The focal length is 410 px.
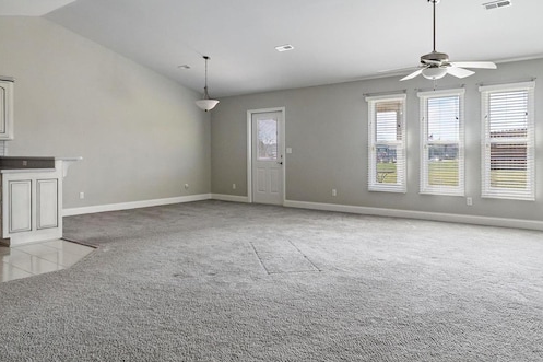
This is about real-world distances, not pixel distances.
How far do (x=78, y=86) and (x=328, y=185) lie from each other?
5033 mm

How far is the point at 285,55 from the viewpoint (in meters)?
6.84

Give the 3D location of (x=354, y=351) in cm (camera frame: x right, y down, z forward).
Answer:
(47, 96, 236)

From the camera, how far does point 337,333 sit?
2.60m

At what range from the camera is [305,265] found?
417 cm

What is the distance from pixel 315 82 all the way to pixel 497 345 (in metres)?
6.25

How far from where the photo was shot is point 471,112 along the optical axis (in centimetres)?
638

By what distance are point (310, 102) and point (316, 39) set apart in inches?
85.7

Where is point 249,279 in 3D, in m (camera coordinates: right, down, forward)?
(-0.19, 0.88, 3.71)

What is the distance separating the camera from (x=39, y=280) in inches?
146

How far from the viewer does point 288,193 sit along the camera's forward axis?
8.75 meters

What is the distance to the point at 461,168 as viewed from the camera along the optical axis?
6.52m

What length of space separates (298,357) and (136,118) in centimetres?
712

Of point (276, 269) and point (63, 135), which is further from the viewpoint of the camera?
point (63, 135)

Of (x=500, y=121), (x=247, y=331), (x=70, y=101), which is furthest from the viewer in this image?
(x=70, y=101)

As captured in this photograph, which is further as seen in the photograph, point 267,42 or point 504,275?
point 267,42

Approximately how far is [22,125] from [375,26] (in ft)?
18.9

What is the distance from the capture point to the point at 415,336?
2551mm

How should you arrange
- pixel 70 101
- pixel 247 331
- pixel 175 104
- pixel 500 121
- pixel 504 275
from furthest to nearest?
pixel 175 104 → pixel 70 101 → pixel 500 121 → pixel 504 275 → pixel 247 331

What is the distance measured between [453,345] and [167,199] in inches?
293

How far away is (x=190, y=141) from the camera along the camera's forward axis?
9559 mm

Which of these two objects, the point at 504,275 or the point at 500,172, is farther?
the point at 500,172

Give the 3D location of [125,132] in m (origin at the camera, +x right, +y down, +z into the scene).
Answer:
(-2.94, -0.97, 8.20)
